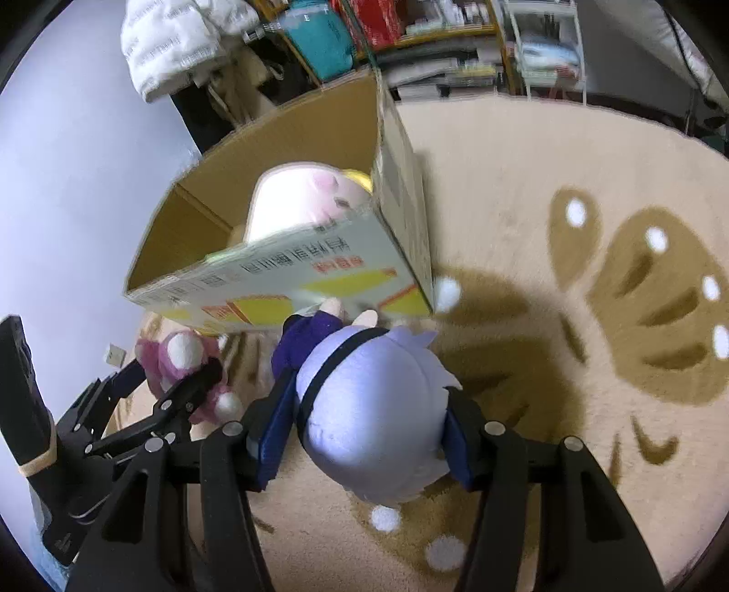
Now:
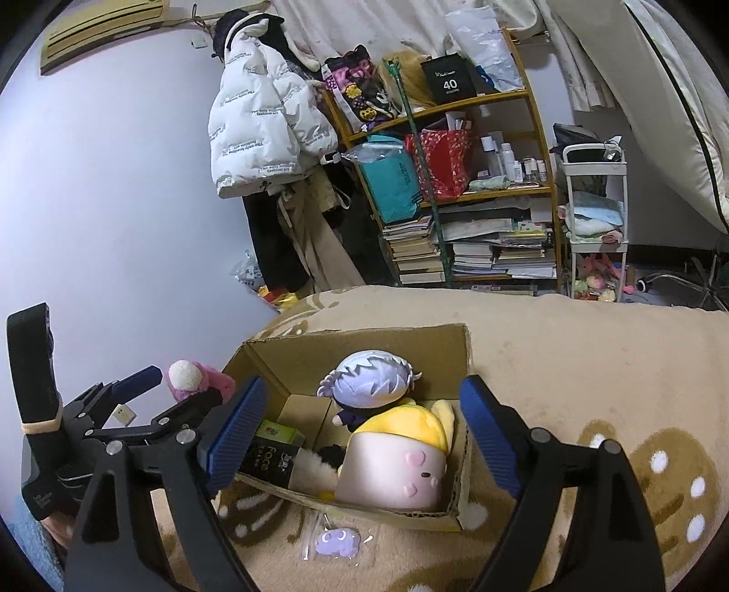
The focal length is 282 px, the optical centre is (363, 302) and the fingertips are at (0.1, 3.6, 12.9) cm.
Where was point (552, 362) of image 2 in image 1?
[505, 138]
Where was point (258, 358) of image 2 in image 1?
[189, 196]
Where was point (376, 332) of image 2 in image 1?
[290, 111]
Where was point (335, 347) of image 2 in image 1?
[256, 146]
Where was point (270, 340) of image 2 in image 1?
[196, 171]
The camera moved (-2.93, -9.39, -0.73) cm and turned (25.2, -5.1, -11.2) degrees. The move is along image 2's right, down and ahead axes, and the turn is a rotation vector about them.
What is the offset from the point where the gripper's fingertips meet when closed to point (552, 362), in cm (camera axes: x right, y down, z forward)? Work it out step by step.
Match in image 1: (505, 138)
Lens distortion: too large to triangulate
Estimated depth: about 26.2 cm
Right of the camera: about 21.6 cm
Down from the camera: about 6.8 cm
From the fingertips = (right, down, depth) - fingertips = (21.6, 6.8, 26.2) - (0.1, 3.6, 12.9) = (21.5, 3.2, 13.3) cm
Between the fingers? no
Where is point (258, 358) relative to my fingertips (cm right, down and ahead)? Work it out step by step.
Match in image 1: (189, 196)
Lens distortion: too large to triangulate
Estimated depth: about 31.6 cm
Right of the camera: about -12.6 cm
Down from the camera: about 6.7 cm
From the fingertips = (right, down, depth) - fingertips = (-12.6, 6.7, 31.6) - (0.1, 3.6, 12.9) = (-12.7, 3.1, 18.7) cm
Between the fingers? no
